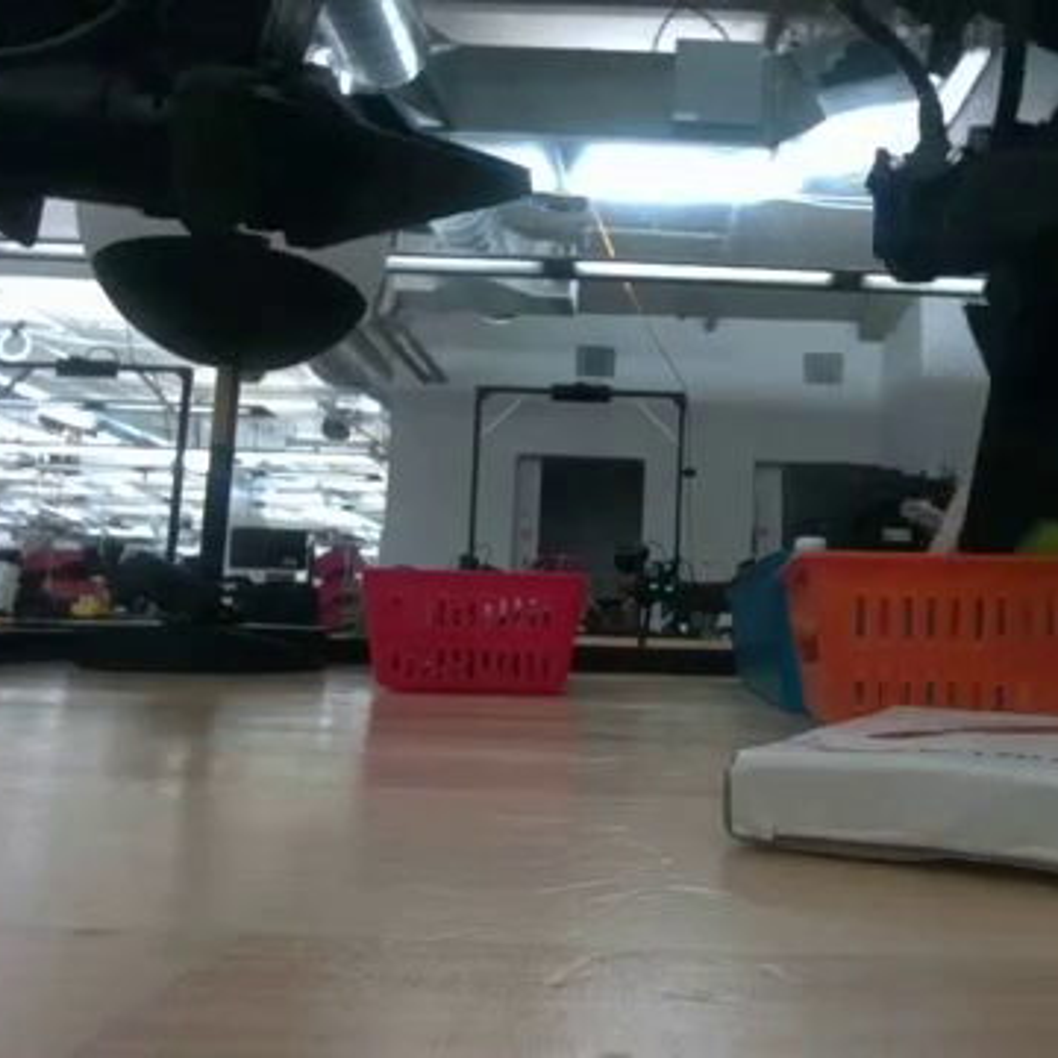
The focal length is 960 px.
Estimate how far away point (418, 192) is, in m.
0.363
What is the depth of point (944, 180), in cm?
29.8
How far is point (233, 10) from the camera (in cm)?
35.3
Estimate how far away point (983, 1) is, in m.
0.293
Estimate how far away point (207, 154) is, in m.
0.304
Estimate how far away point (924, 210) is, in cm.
31.8
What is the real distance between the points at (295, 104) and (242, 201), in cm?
4.9
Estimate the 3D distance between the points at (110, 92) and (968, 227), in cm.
32.3
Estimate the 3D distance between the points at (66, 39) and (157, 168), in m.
0.082
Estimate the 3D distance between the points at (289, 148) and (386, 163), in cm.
3.5
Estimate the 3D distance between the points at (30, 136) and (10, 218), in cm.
3.9
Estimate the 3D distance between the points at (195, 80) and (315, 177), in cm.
5.3
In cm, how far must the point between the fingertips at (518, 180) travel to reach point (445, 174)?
3.8
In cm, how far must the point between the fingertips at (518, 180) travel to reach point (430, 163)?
4.3
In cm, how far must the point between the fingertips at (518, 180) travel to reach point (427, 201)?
4.4
